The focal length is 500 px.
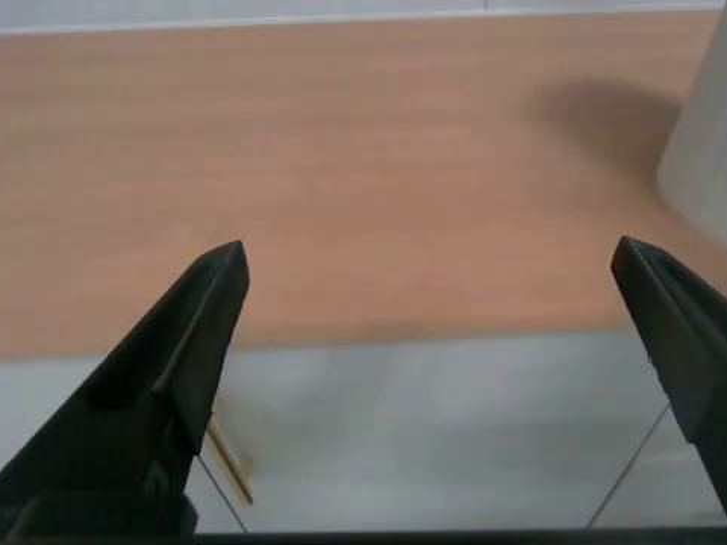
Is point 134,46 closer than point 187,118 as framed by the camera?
No

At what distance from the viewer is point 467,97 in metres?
0.467

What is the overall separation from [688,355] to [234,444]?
14.64 inches

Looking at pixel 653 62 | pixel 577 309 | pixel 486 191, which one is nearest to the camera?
pixel 577 309

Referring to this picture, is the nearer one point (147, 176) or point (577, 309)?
point (577, 309)

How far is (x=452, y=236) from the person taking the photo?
32.0cm

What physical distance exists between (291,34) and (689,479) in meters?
0.687

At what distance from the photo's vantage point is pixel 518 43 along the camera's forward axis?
576 millimetres

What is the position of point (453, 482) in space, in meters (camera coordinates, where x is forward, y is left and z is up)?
(0.491, -0.092, -0.213)

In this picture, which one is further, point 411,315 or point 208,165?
point 208,165

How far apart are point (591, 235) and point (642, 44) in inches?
16.00

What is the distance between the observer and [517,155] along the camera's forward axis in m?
0.389

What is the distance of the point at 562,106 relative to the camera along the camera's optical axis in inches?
17.69

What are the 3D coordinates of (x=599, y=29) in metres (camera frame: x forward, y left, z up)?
(0.612, -0.303, 0.312)

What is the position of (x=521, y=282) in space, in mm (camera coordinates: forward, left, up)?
(288, -95, -6)

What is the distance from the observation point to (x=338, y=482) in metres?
0.478

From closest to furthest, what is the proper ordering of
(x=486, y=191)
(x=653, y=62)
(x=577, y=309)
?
(x=577, y=309) < (x=486, y=191) < (x=653, y=62)

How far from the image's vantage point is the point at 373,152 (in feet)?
1.313

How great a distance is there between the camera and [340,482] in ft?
1.569

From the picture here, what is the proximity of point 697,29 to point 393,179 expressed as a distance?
1.779 feet

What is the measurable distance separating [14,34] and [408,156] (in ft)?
1.844

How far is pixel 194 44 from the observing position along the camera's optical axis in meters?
0.594

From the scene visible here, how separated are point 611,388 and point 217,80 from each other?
46.2 cm
